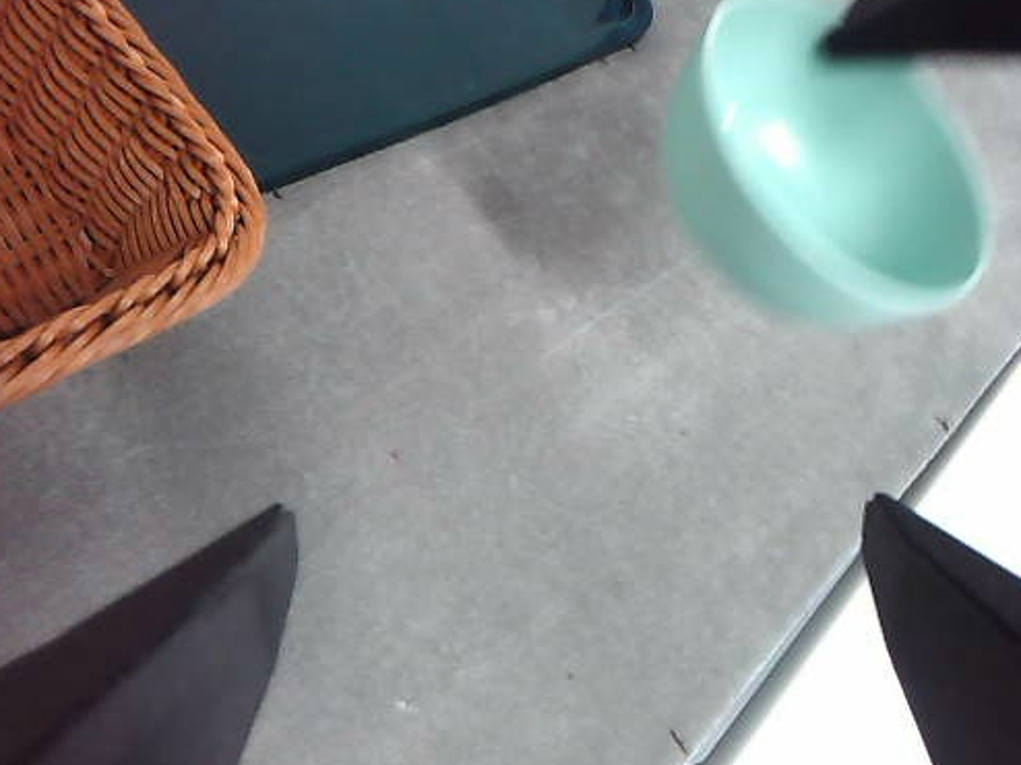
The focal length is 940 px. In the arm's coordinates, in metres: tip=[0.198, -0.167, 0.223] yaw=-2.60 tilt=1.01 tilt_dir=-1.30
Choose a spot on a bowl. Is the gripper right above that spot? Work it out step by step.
Bowl: pixel (823, 174)
Where the gripper would land: (320, 758)
Error right in the image ≈ 0.146 m
Error up in the image ≈ 0.200 m
Image right, in the arm's axes = (cos(yaw), sin(yaw)) = (cos(-2.60), sin(-2.60)) = (-0.857, -0.516)
Image up, in the arm's axes = (-sin(yaw), cos(yaw)) = (0.516, -0.857)
Move = error right × image right + error up × image up = 0.146 × (-0.857, -0.516) + 0.200 × (0.516, -0.857) = (-0.022, -0.247) m
New position = tip + move = (0.198, -0.167) + (-0.022, -0.247) = (0.176, -0.414) m
Distance to move = √((-0.022)² + (-0.247)²) = 0.248 m
Lined up (within 0.02 m)? 0.248 ≥ 0.02, so no
